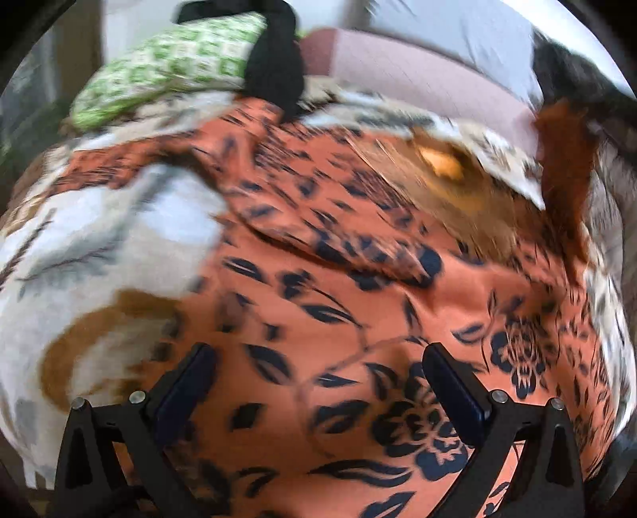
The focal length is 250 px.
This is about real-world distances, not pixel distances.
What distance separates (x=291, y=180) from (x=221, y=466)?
0.739 ft

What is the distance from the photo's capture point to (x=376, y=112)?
1.275ft

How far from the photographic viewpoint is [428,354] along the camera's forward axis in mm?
103

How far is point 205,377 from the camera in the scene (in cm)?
9.5

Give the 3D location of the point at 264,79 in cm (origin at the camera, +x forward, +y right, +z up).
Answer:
(31.1, -9.0, 33.2)

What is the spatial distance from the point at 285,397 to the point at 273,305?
54 millimetres

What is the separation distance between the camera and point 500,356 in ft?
0.444

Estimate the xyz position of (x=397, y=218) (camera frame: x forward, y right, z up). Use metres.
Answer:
(0.208, 0.072, 0.050)

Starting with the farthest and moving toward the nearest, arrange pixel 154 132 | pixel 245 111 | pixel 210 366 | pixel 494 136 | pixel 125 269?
pixel 494 136, pixel 154 132, pixel 245 111, pixel 125 269, pixel 210 366

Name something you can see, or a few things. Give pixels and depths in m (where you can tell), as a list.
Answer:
- patterned blanket (100, 247)
- black cloth (275, 60)
- green-and-white cushion (171, 68)
- pink bolster (418, 76): 0.395 m

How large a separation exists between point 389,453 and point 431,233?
18.1 cm

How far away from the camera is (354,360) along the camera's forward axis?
0.127 meters

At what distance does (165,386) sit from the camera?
6.9 centimetres

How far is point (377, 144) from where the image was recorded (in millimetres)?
294

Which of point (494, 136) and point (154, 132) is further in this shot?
point (494, 136)

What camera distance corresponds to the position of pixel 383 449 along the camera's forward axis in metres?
0.095

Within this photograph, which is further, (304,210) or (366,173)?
(366,173)

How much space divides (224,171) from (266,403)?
16.6 centimetres
